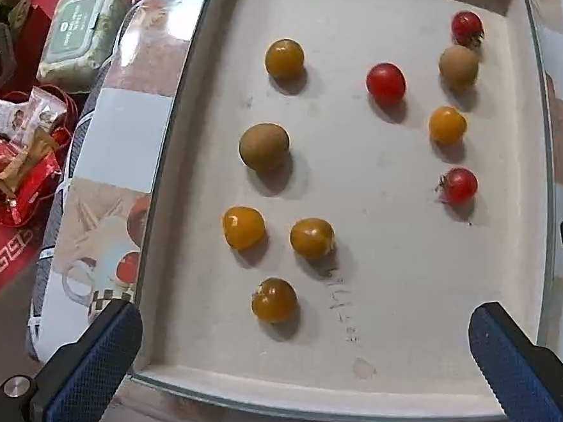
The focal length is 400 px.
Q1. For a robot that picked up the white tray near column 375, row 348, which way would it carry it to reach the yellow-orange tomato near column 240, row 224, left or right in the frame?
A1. left

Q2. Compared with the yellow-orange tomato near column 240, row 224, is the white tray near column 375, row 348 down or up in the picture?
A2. down

